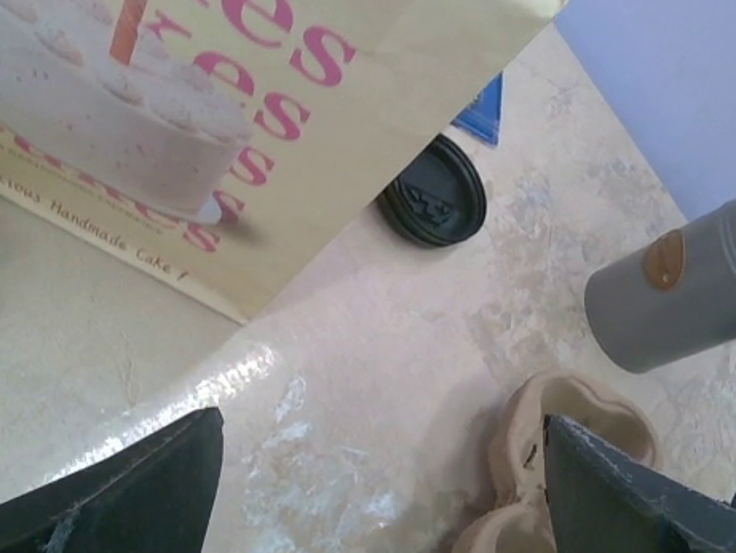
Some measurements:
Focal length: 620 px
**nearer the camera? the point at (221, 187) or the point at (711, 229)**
The point at (221, 187).

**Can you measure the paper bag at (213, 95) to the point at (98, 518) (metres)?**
Best guess: 0.182 metres.

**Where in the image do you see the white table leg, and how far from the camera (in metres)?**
No white table leg in view, so I can't say.

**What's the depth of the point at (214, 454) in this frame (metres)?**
Looks like 0.143 metres.

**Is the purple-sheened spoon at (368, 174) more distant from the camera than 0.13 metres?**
There isn't a purple-sheened spoon in this view.

